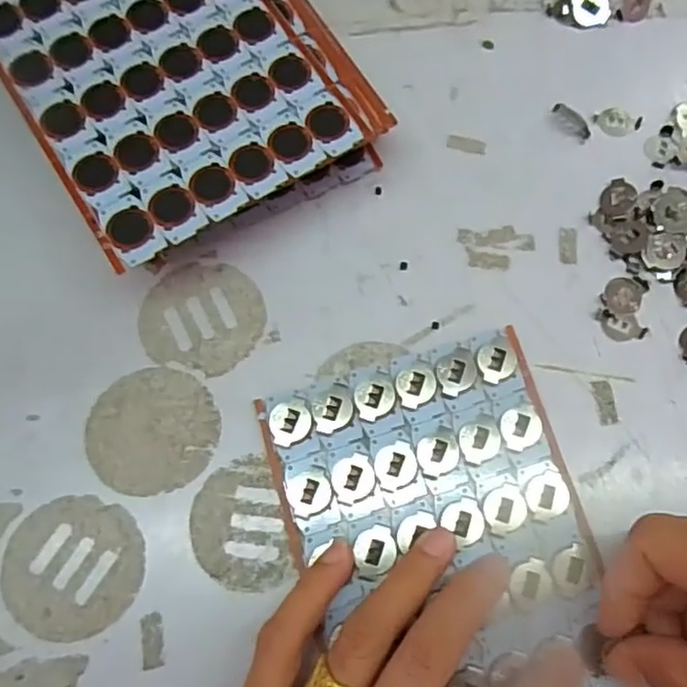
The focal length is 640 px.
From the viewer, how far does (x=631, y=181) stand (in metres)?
0.300

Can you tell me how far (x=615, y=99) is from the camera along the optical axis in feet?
1.053

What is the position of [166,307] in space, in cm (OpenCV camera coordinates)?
(-7.8, -1.6, 29.5)

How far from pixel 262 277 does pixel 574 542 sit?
0.577 feet

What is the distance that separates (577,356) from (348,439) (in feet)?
0.351

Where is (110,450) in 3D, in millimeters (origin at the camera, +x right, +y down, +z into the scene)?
(-96, 45, 274)

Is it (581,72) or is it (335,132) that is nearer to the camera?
(335,132)

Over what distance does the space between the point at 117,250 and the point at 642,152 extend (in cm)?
24.6

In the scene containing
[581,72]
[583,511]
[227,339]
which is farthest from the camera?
[581,72]

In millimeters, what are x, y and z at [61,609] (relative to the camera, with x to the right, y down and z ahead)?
(-109, 103, 253)

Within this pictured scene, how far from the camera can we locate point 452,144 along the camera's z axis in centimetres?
31.6

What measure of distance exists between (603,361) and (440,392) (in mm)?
74

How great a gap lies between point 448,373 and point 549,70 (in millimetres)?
174

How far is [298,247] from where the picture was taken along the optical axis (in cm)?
30.2

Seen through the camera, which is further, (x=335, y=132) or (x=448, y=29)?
(x=448, y=29)

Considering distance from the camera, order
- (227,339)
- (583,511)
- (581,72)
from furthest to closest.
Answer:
(581,72) > (227,339) > (583,511)

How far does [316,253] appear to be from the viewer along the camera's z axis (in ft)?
0.985

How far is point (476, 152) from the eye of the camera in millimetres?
315

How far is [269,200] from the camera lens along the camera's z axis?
30.5 cm

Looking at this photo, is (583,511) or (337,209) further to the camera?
(337,209)

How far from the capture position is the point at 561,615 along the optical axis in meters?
0.241

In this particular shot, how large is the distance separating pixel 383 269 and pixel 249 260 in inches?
2.42

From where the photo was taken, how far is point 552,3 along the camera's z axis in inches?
13.41
